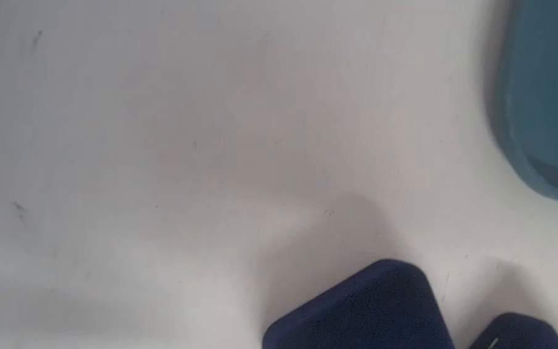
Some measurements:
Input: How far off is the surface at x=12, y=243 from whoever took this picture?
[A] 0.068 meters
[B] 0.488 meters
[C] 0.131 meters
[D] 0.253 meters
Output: C
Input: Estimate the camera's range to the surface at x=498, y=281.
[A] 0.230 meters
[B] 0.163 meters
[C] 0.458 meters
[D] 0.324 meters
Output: B
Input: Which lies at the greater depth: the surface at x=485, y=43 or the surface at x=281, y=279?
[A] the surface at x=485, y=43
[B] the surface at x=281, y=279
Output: A
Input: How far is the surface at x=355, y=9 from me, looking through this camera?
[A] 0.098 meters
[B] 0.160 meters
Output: B
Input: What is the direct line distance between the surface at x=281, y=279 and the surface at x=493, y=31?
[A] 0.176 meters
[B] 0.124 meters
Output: B
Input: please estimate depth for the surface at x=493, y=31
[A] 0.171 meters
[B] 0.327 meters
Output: A
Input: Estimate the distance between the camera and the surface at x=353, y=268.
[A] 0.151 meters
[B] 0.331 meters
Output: A
